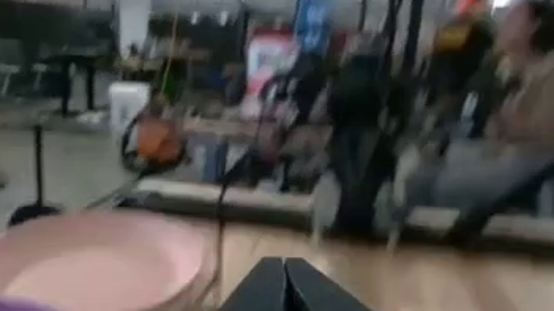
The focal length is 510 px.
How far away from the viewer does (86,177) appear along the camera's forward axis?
158.06 inches

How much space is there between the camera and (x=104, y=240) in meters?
0.52

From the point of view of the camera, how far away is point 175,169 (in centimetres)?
426.1

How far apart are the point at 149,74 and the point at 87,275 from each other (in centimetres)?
490.4

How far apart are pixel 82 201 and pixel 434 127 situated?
322.4cm

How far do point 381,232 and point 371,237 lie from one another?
0.051ft

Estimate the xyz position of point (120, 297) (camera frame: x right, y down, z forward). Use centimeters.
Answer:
(-13.9, 12.6, 43.8)

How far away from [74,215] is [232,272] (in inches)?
7.99

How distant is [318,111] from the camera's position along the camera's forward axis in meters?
1.90

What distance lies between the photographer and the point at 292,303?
0.08m

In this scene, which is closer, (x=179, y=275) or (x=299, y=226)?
(x=179, y=275)

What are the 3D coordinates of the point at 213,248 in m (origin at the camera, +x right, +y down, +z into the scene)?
(-0.087, 0.127, 0.685)

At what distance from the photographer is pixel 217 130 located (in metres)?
1.78

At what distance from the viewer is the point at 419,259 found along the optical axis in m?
0.70

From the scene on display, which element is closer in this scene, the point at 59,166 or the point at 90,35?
the point at 59,166

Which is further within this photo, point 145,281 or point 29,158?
point 29,158

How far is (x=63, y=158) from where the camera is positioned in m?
4.61

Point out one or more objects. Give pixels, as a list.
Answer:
- seated person (531, 78)
